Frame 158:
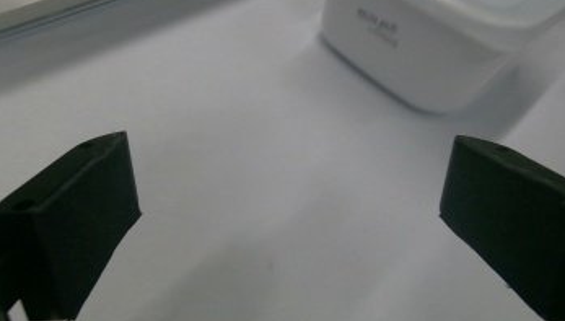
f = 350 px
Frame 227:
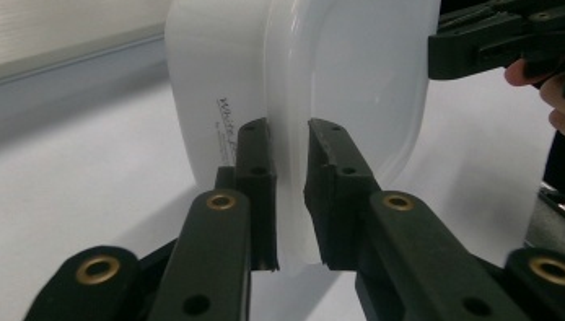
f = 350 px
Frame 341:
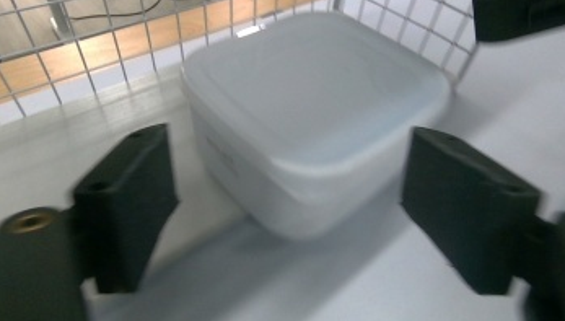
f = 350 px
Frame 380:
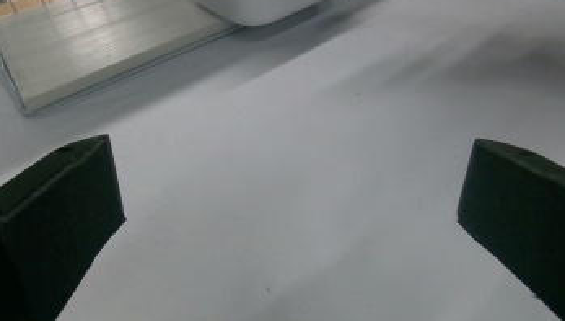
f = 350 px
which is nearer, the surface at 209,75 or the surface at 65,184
The surface at 65,184
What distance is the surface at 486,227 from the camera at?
0.088 m
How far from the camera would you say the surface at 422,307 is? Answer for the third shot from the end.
0.053 m
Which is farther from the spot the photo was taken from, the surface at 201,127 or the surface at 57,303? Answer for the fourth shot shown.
The surface at 201,127
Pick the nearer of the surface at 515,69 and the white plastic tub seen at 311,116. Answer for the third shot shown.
The white plastic tub seen at 311,116
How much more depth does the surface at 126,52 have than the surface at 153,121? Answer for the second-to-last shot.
0.094 m
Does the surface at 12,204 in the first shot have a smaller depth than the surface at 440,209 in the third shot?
Yes
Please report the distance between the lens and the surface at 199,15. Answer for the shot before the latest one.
0.414 m
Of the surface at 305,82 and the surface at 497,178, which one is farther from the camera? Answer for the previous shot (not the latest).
The surface at 305,82
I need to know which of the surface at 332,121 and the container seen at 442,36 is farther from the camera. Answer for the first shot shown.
The surface at 332,121
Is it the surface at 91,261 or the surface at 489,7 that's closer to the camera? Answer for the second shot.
The surface at 91,261
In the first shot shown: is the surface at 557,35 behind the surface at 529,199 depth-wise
Yes
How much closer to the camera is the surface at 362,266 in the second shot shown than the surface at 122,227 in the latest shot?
0.093 m
